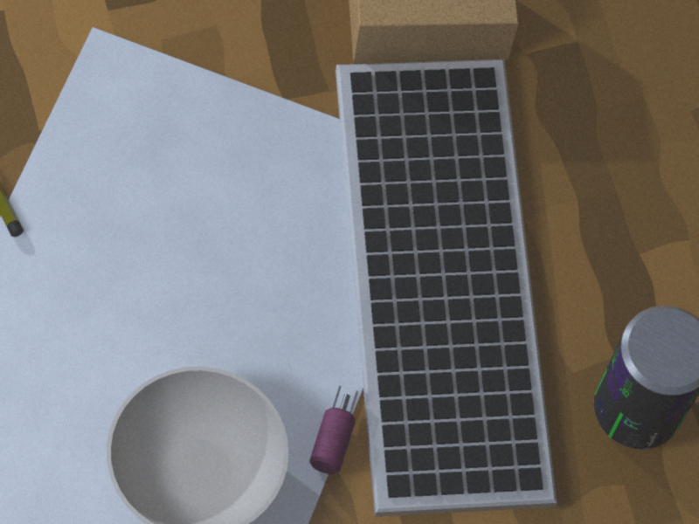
[INFO] the bowl near (197, 449) observed depth: 1.76 m
[INFO] the keyboard near (443, 289) depth: 1.82 m
[INFO] depth of the charger near (334, 437): 1.75 m
[INFO] the can near (650, 378) depth (from camera): 1.69 m
[INFO] point (662, 427) distance to camera: 1.75 m
[INFO] point (608, 417) distance from lens: 1.77 m
[INFO] range to point (516, 514): 1.77 m
[INFO] point (362, 293) depth (from camera): 1.81 m
